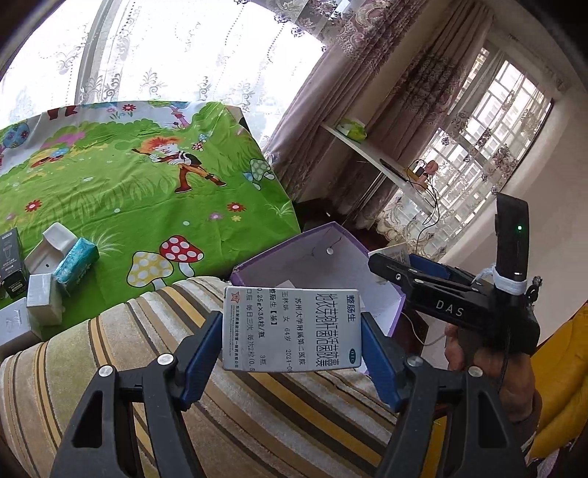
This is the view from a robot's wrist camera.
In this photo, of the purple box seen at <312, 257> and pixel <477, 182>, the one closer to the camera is the purple box seen at <312, 257>.
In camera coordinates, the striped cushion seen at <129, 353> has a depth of 0.116 metres.
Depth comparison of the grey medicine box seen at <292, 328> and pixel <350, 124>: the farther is pixel <350, 124>.
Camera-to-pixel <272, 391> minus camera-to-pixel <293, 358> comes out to 0.031 metres.
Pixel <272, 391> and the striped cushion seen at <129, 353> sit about 0.102 metres from each other.
